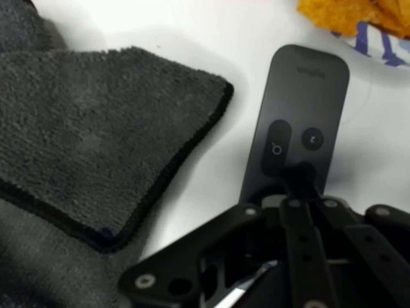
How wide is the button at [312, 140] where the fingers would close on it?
Approximately 1.4 cm.
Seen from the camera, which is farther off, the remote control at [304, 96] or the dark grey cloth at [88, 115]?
The remote control sits farther back.
